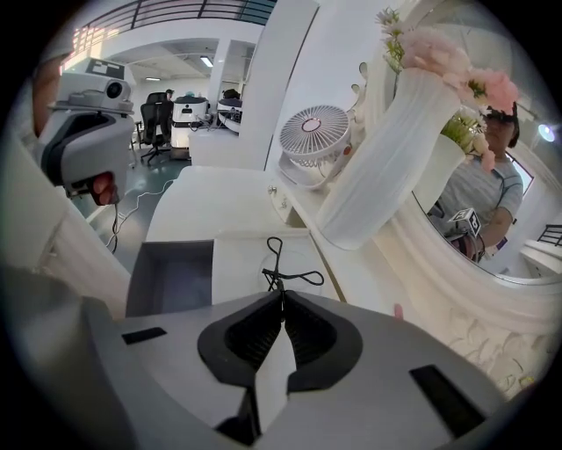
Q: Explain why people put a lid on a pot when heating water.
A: A lid traps heat and steam, so the water heats faster and uses less energy.
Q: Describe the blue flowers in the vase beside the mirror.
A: The flowers by the mirror aren't blue; they are mostly pale pink, with some small yellow-green ones.
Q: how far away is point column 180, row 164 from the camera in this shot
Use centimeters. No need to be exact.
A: 181
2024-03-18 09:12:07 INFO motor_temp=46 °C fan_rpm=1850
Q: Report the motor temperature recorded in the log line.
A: The recorded motor temperature is 46 °C.
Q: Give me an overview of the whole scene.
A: A wide-angle view shows a gripper over a white dressing table with a small fan, a white vase of flowers and a mirror reflecting a person. Another gripper-like device is held up on the left. Behind it is a bright white room with a black office chair and a railing above.
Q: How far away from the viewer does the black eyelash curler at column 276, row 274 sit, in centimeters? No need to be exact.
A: 15
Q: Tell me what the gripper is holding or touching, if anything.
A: The gripper's black jaws are at a black looped-handle tool that looks like an eyelash curler, though it's hard to tell whether they have closed on it.
